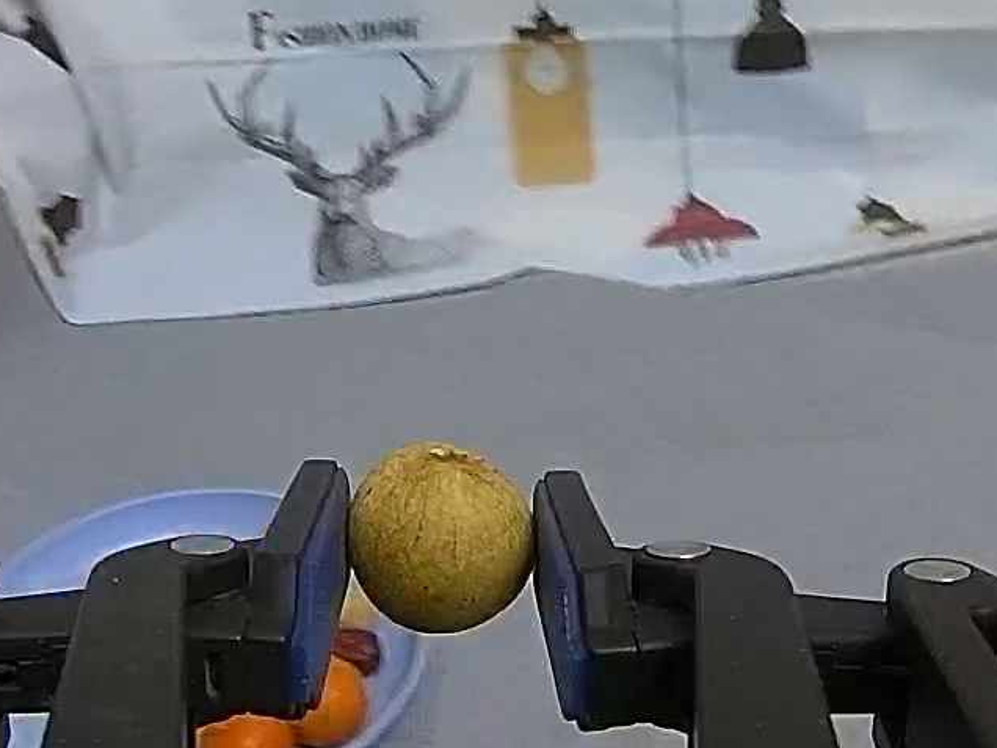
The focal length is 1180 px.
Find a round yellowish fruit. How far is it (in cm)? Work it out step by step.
Location: (441, 538)
Edges: (440, 442), (440, 634)
Size in pixels = 634 - 442 = 192 px
True size ≈ 2.1 cm
Distance = focal length × true size / size in pixels = 1180 × 2.1 / 192 = 12.9 cm
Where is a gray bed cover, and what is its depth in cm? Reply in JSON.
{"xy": [927, 425], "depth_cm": 58.3}
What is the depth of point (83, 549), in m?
0.508
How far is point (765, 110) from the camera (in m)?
0.825
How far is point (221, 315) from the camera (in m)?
0.754
